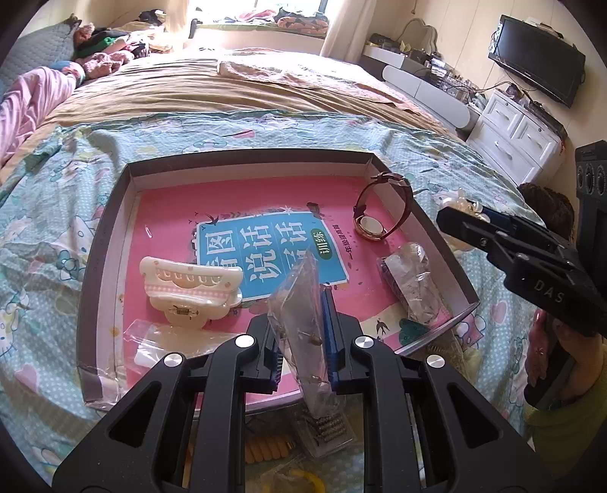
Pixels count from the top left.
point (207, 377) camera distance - 0.06 m
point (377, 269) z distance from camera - 0.21 m
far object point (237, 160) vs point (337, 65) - Point (337, 65)
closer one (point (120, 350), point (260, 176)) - Point (120, 350)
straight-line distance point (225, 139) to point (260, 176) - 0.12 m
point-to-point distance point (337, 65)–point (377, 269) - 1.42 m
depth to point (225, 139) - 0.32 m
